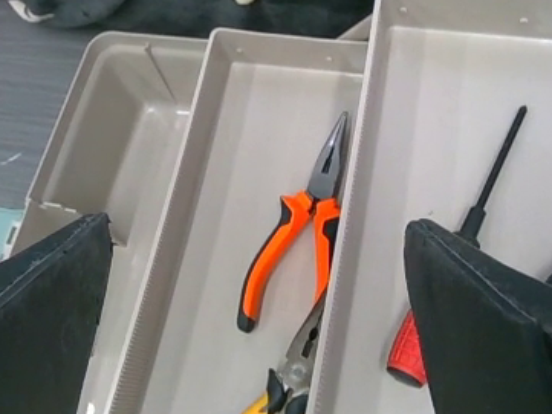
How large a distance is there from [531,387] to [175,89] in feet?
1.707

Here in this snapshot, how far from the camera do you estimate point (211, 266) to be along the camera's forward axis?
407 mm

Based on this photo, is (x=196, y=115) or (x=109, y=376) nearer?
(x=196, y=115)

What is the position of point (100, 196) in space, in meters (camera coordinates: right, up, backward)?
(-0.163, 0.010, -0.555)

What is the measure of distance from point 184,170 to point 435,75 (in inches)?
6.83

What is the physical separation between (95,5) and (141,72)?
0.078 metres

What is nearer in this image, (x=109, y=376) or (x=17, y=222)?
(x=17, y=222)

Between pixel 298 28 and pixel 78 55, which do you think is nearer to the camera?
pixel 298 28

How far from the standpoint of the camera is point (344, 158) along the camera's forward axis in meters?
0.413

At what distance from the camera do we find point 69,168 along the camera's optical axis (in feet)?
1.658

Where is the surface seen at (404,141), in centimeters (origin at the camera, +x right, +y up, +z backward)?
(7.3, 3.8, -34.4)

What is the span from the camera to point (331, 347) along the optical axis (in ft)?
0.983

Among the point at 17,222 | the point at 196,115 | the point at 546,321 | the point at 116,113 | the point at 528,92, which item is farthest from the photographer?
the point at 116,113

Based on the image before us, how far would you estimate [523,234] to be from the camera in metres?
0.317

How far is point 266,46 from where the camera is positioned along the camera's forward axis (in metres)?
0.429

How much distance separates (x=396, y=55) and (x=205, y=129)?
14.5 centimetres

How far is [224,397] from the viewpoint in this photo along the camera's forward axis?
1.237ft

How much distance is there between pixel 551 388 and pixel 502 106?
0.293 metres

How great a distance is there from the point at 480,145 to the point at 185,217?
0.646 ft

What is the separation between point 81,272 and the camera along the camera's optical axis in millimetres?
129

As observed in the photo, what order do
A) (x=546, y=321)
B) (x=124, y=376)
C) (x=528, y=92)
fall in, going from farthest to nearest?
(x=124, y=376), (x=528, y=92), (x=546, y=321)

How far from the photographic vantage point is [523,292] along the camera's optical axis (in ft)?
0.315

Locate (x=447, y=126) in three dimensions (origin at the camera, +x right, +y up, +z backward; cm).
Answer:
(9.8, 4.7, -34.3)
